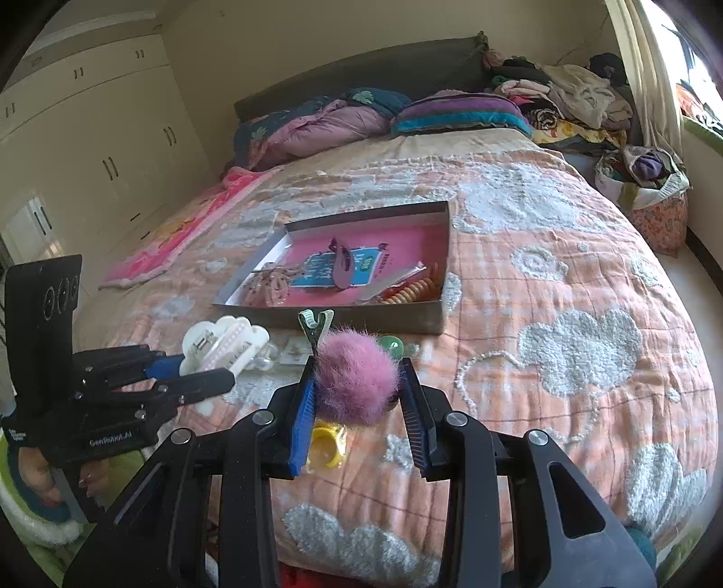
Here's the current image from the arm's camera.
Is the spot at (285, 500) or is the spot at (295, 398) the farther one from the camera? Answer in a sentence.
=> The spot at (285, 500) is the farther one.
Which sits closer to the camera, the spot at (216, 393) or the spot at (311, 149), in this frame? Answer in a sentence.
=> The nearer one is the spot at (216, 393).
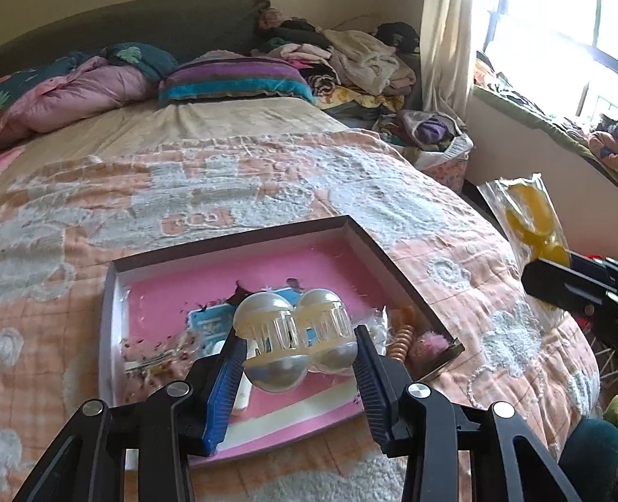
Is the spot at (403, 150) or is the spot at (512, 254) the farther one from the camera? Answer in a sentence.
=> The spot at (403, 150) is the farther one.
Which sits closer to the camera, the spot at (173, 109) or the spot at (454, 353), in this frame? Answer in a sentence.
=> The nearer one is the spot at (454, 353).
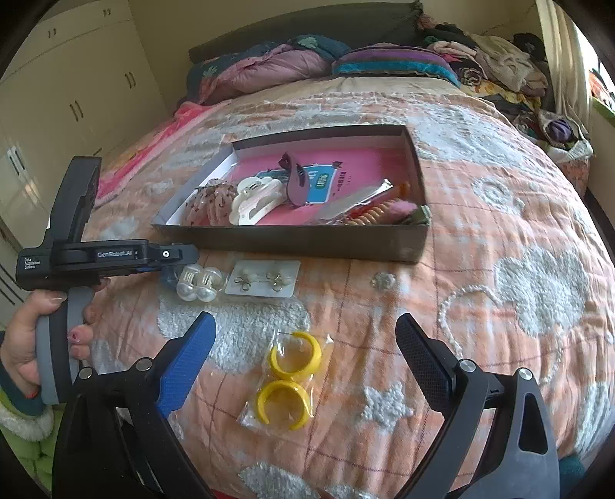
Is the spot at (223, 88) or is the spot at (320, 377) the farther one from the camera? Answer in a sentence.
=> The spot at (223, 88) is the farther one.
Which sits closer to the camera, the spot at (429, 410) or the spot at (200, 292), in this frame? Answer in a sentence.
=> The nearer one is the spot at (429, 410).
